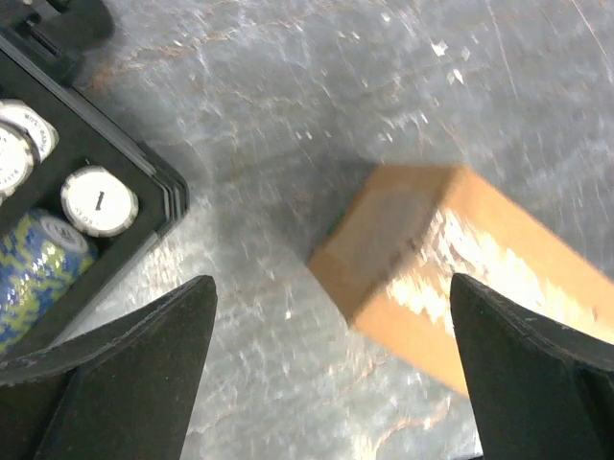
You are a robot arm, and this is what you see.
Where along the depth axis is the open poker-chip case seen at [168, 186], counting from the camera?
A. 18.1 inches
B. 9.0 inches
B
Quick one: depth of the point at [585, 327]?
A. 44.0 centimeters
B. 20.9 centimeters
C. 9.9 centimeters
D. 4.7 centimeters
B
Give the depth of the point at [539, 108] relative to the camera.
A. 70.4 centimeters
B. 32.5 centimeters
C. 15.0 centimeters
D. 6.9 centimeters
B
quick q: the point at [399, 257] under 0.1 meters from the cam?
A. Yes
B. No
B
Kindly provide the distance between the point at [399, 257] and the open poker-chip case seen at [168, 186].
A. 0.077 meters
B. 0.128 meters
B
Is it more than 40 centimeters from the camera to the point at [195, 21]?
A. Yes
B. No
B
